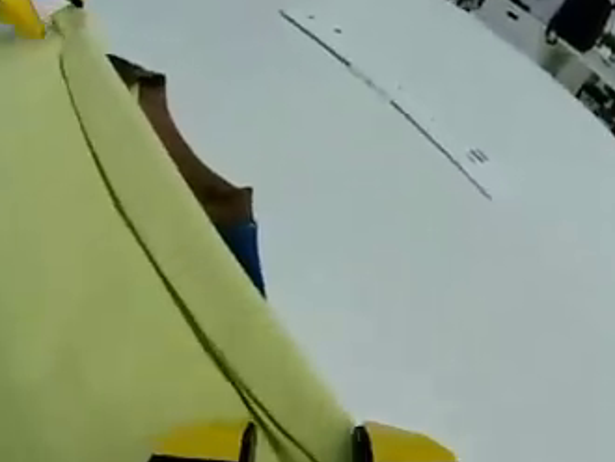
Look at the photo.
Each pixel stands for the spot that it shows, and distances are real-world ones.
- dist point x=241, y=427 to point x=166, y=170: 10.9 cm
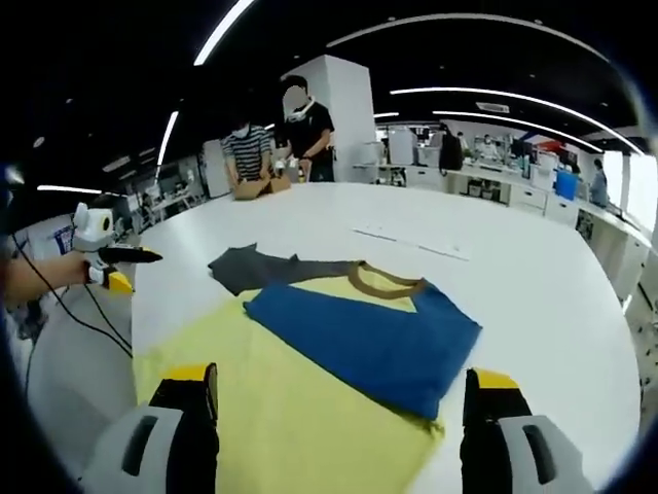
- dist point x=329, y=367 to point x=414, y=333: 10.8 cm
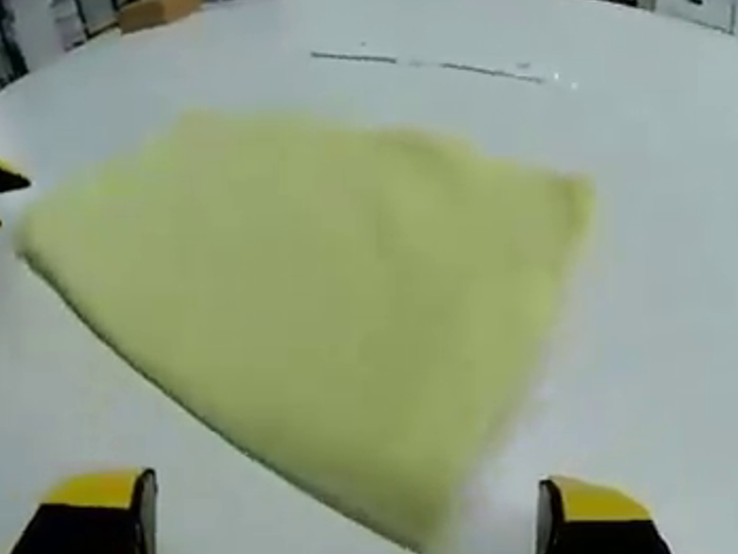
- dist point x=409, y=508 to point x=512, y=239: 13.2 cm
